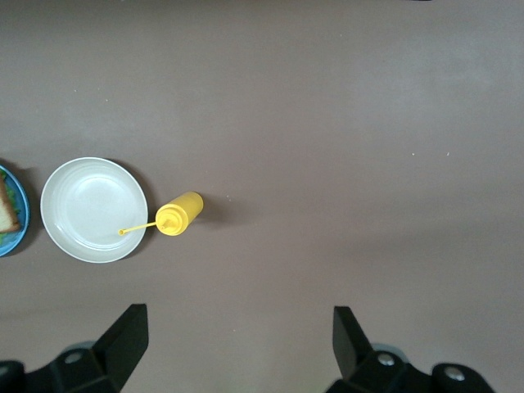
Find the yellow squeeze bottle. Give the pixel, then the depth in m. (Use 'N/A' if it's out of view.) 178,214, 0.46 metres
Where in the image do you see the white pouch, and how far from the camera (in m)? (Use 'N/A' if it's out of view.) N/A
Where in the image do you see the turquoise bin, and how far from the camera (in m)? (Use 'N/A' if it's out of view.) N/A
